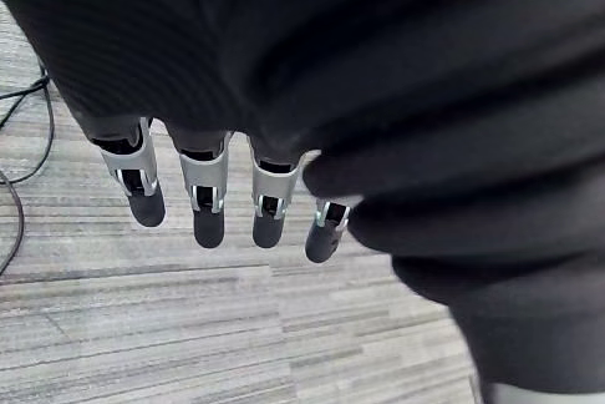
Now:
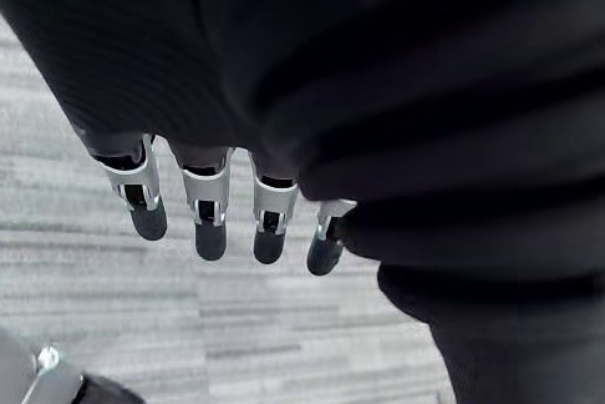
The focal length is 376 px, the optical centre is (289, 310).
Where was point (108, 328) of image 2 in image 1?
[217, 350]
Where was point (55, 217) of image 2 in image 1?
[165, 259]
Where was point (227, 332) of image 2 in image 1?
[305, 344]
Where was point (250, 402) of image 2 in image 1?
[330, 402]
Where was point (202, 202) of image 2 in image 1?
on the gripper
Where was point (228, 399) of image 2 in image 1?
[313, 401]
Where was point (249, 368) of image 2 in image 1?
[326, 374]
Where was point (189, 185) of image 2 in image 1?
on the gripper
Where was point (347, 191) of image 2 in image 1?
on the gripper
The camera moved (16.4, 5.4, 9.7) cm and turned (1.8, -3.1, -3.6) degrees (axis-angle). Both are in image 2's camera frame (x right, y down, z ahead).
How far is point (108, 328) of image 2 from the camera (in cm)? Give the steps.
In image 1: (217, 350)
Lens distortion: small
With the camera's turn undone = (217, 350) rotated by (-1.8, 3.1, 3.6) degrees = (235, 358)
Parallax in x = 235 - 108 = 127 px
Pixels from centre = 235 - 289 = -54 px
Depth = (focal length × move right - pixels from centre × move ahead) / parallax = (376 × 16.4 - (-54) × 9.7) / 127 = (6166.4 - (-523.8)) / 127 = 6690.2 / 127 = 52.7 cm
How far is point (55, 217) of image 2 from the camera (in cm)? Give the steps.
In image 1: (165, 259)
Lens distortion: small
With the camera's turn undone = (165, 259) rotated by (-1.8, 3.1, 3.6) degrees = (191, 265)
Parallax in x = 191 - 55 = 136 px
Pixels from centre = 191 - 289 = -98 px
Depth = (focal length × move right - pixels from centre × move ahead) / parallax = (376 × 16.4 - (-98) × 9.7) / 136 = (6166.4 - (-950.6)) / 136 = 7117 / 136 = 52.3 cm
